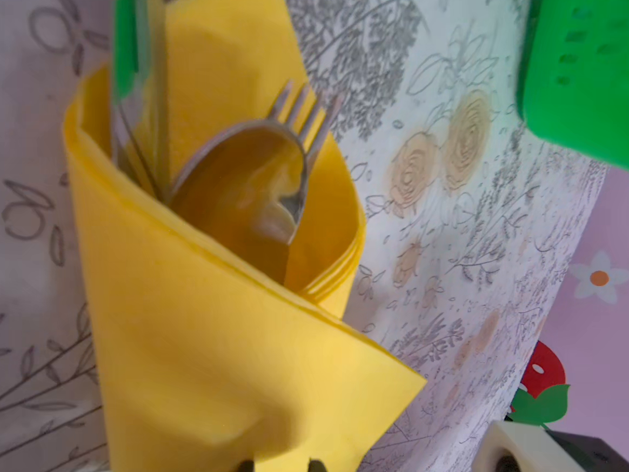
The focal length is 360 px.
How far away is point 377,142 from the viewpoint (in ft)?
0.41

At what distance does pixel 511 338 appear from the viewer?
37.5 centimetres

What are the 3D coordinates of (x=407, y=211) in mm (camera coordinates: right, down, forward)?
(36, -8, 150)

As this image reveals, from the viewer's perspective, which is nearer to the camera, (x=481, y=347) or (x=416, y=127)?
(x=416, y=127)

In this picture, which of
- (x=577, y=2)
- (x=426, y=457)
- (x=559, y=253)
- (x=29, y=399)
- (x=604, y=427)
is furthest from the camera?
(x=604, y=427)

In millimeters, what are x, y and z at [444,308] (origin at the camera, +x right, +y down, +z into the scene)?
(74, 40, 213)

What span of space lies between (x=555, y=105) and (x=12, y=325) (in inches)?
8.14

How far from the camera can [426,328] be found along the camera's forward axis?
204mm

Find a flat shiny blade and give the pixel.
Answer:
(140, 117)

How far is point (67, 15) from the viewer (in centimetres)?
5.7

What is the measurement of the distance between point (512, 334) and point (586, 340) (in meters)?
0.23

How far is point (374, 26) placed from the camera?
0.11m

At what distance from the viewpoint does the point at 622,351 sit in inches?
19.26

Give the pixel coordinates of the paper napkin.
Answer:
(229, 352)

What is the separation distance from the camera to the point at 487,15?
0.15 metres

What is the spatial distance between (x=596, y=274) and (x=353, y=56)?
54.6 cm

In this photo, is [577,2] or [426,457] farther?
[426,457]

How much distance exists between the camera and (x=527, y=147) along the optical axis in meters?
0.23

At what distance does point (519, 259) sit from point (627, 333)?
31.8cm

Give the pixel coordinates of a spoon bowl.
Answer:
[252,195]
